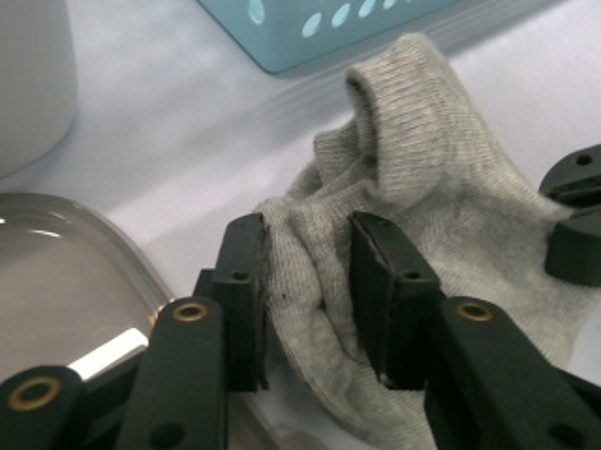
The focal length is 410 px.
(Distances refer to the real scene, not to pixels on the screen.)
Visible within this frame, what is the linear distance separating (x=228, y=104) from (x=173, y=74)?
0.077ft

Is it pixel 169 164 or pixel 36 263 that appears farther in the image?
pixel 169 164

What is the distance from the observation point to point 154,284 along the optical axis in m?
0.108

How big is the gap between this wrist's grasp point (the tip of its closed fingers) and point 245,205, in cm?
2.8

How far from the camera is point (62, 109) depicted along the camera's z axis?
11.1 centimetres

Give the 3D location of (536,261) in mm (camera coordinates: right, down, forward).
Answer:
(49, 8, 89)

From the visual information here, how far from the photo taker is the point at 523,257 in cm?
9.1

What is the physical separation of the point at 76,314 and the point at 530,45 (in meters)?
0.246

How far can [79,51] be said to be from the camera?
14.0cm

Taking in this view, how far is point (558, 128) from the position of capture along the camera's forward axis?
0.196 metres

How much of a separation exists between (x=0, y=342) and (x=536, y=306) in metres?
0.125

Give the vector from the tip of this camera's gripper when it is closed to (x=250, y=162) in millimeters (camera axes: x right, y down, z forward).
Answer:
(-17, -29, 24)

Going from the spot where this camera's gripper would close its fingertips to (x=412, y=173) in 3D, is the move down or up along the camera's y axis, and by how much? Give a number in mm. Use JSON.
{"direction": "up", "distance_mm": 18}

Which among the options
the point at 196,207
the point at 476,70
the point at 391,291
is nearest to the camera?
the point at 391,291

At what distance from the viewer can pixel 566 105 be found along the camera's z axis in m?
0.206

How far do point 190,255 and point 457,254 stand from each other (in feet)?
0.232

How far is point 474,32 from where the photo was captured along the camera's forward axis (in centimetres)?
21.5

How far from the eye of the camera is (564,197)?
91 millimetres

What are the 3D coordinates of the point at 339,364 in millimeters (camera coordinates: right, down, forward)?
(8, 31, 91)

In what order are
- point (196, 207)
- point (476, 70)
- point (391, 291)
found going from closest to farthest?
1. point (391, 291)
2. point (196, 207)
3. point (476, 70)

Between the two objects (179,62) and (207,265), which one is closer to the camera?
(207,265)

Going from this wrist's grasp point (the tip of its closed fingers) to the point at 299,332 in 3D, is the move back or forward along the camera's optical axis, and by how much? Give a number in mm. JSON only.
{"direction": "back", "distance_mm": 23}

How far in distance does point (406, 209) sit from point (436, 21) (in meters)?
0.159

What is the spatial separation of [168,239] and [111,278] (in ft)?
0.064

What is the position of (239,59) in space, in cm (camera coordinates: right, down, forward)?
(-2.4, -6.6, 16.0)

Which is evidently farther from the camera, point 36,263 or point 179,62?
point 179,62

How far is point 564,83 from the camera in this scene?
8.46 inches
